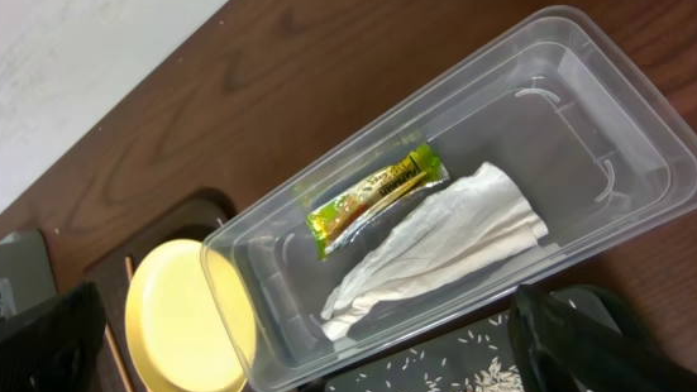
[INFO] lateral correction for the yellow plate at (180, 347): left
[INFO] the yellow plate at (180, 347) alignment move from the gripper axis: 5.6 in left and 12.3 in down
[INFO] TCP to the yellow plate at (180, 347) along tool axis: 10.7 in
